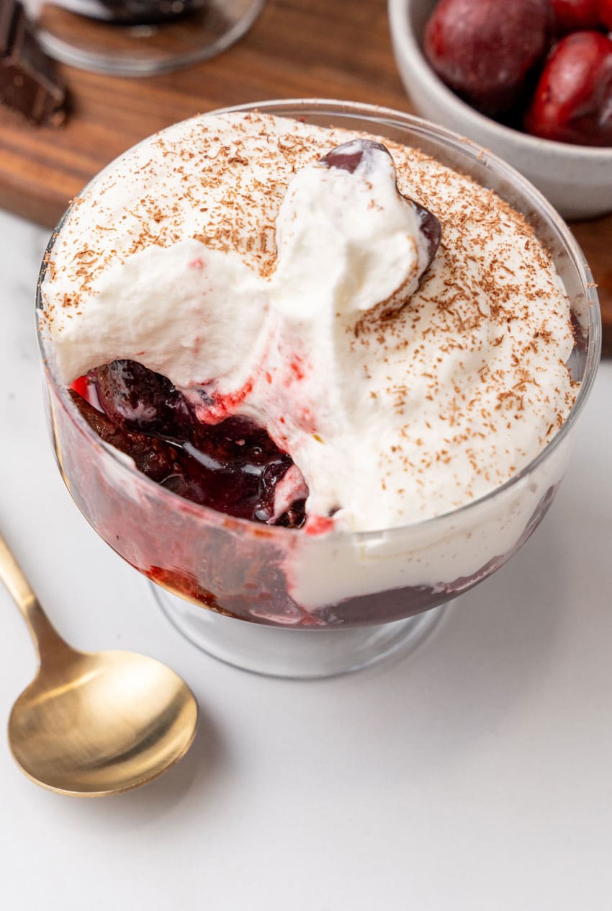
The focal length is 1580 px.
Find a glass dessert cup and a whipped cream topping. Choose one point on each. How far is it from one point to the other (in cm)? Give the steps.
Glass dessert cup: at (333, 569), depth ≈ 26.9 cm
Whipped cream topping: at (323, 310), depth ≈ 27.4 cm
Gap in the image plane ≈ 4.5 cm
Depth gap = 27.4 − 26.9 = 0.5 cm
Straight-line distance = √(gap in the image plane² + depth gap²) = √(4.5² + 0.5²) = 4.5 cm
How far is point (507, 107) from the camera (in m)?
0.393
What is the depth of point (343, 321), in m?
0.276
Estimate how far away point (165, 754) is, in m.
0.306
